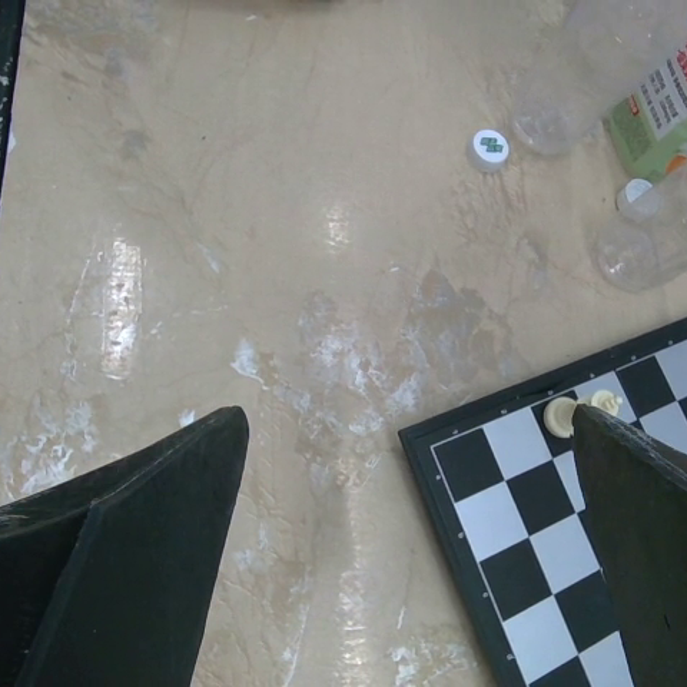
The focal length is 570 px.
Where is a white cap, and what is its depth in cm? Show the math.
Position in the image: (490, 149)
Edges: (479, 169), (497, 132)
Size in pixels = √((497 - 479)² + (169 - 132)²) = 41 px
Physical size ≈ 3.2 cm
Distance from the camera = focal length × physical size / size in pixels = 570 × 3.2 / 41 = 44.5 cm
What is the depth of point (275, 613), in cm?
30.8
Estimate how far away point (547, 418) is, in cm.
35.3
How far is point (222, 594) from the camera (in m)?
0.304
